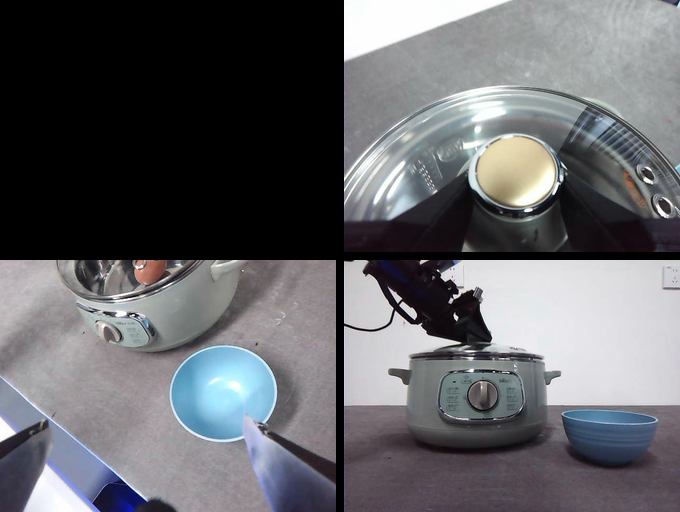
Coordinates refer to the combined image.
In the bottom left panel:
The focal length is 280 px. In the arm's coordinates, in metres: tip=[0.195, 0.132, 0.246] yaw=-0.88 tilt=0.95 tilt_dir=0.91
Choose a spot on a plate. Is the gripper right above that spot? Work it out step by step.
Plate: at (195, 405)
Spot straight below the gripper: (205, 497)
Error right in the picture ≈ 0.000 m
Error up in the picture ≈ 0.108 m
Picture right, in the arm's axes = (cos(yaw), sin(yaw)) = (cos(-0.88), sin(-0.88)) = (0.637, -0.771)
Picture up, in the arm's axes = (-sin(yaw), cos(yaw)) = (0.771, 0.637)
Move = error right × picture right + error up × picture up = 0.000 × (0.637, -0.771) + 0.108 × (0.771, 0.637) = (0.083, 0.069) m
New position = tip + move = (0.195, 0.132) + (0.083, 0.069) = (0.278, 0.201) m
Distance to move = √(0.083² + 0.069²) = 0.108 m
Lined up (within 0.02 m)? 0.108 ≥ 0.02, so no
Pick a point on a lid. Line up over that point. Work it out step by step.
Lid: at (108, 262)
Spot straight below the gripper: (205, 497)
Error right in the picture ≈ -0.115 m
Error up in the picture ≈ 0.349 m
Picture right, in the arm's axes = (cos(yaw), sin(yaw)) = (cos(-0.88), sin(-0.88)) = (0.637, -0.771)
Picture up, in the arm's axes = (-sin(yaw), cos(yaw)) = (0.771, 0.637)
Move = error right × picture right + error up × picture up = -0.115 × (0.637, -0.771) + 0.349 × (0.771, 0.637) = (0.196, 0.311) m
New position = tip + move = (0.195, 0.132) + (0.196, 0.311) = (0.391, 0.443) m
Distance to move = √(0.196² + 0.311²) = 0.368 m
Lined up already (within 0.02 m)? 0.368 ≥ 0.02, so no
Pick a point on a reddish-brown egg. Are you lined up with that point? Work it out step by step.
Reddish-brown egg: at (150, 274)
Spot straight below the gripper: (205, 497)
Error right in the picture ≈ -0.043 m
Error up in the picture ≈ 0.296 m
Picture right, in the arm's axes = (cos(yaw), sin(yaw)) = (cos(-0.88), sin(-0.88)) = (0.637, -0.771)
Picture up, in the arm's axes = (-sin(yaw), cos(yaw)) = (0.771, 0.637)
Move = error right × picture right + error up × picture up = -0.043 × (0.637, -0.771) + 0.296 × (0.771, 0.637) = (0.201, 0.222) m
New position = tip + move = (0.195, 0.132) + (0.201, 0.222) = (0.396, 0.354) m
Distance to move = √(0.201² + 0.222²) = 0.299 m
Lined up (within 0.02 m)? 0.299 ≥ 0.02, so no
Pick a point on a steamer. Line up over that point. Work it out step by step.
Steamer: at (189, 305)
Spot straight below the gripper: (205, 497)
Error right in the picture ≈ 0.013 m (as if seen from straight overhead; perspective puts the point's pixel left of the landing spot)
Error up in the picture ≈ 0.205 m
Picture right, in the arm's axes = (cos(yaw), sin(yaw)) = (cos(-0.88), sin(-0.88)) = (0.637, -0.771)
Picture up, in the arm's axes = (-sin(yaw), cos(yaw)) = (0.771, 0.637)
Move = error right × picture right + error up × picture up = 0.013 × (0.637, -0.771) + 0.205 × (0.771, 0.637) = (0.166, 0.121) m
New position = tip + move = (0.195, 0.132) + (0.166, 0.121) = (0.361, 0.253) m
Distance to move = √(0.166² + 0.121²) = 0.205 m
Lined up already (within 0.02 m)? 0.205 ≥ 0.02, so no
